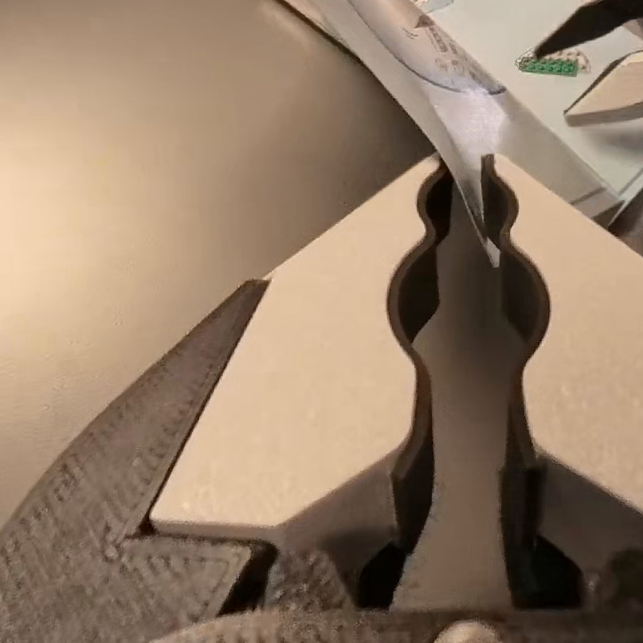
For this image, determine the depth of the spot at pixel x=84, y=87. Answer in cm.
22.6 cm.
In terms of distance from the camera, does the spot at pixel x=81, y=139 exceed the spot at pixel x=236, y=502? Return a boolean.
True
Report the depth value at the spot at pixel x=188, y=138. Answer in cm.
21.8 cm.
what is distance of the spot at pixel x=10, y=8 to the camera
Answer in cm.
24.2 cm.
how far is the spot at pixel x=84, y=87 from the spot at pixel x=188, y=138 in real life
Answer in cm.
3.9 cm.
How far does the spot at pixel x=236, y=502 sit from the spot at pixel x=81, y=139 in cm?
17.3 cm.
